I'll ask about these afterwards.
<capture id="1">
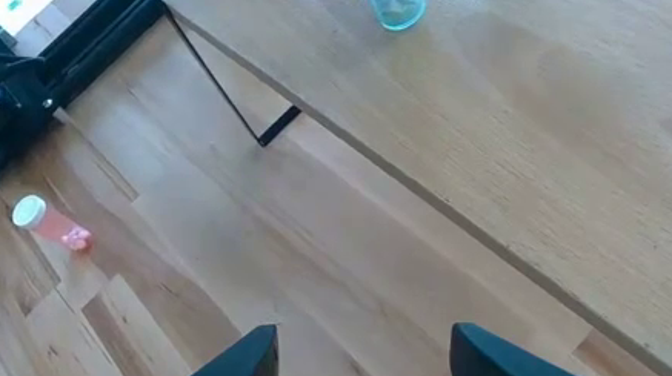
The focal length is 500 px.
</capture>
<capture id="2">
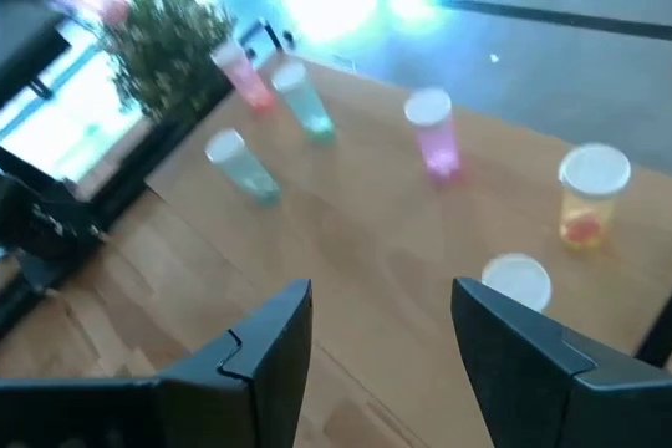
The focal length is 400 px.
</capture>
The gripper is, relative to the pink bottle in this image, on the right.
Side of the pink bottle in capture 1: left.
